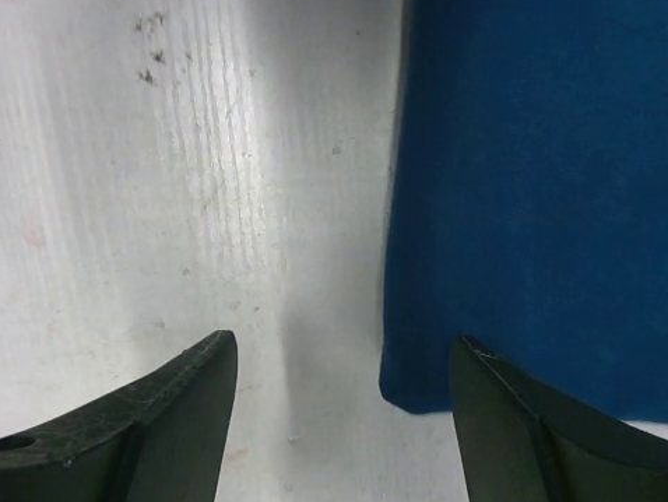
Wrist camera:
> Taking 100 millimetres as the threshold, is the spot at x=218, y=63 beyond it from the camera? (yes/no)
yes
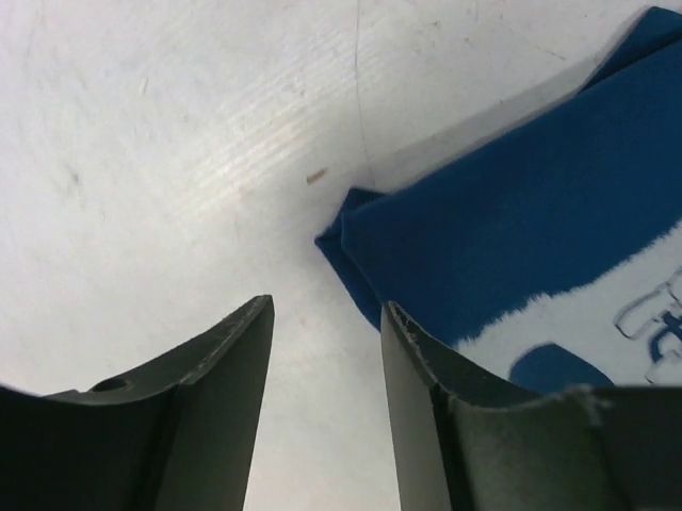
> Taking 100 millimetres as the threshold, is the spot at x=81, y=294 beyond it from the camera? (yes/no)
yes
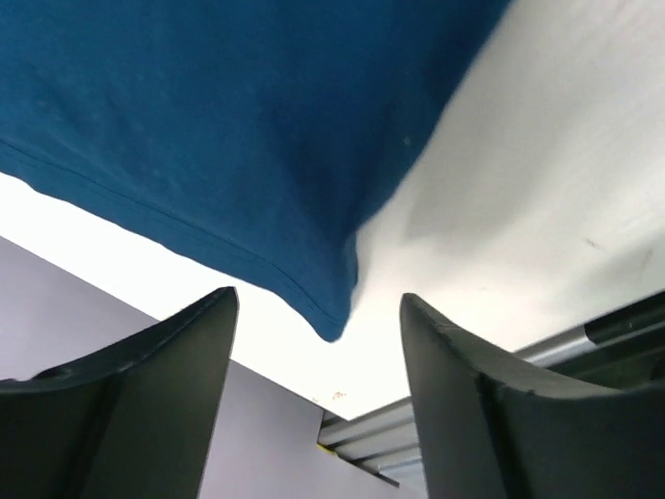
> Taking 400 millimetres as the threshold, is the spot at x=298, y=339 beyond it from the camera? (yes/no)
no
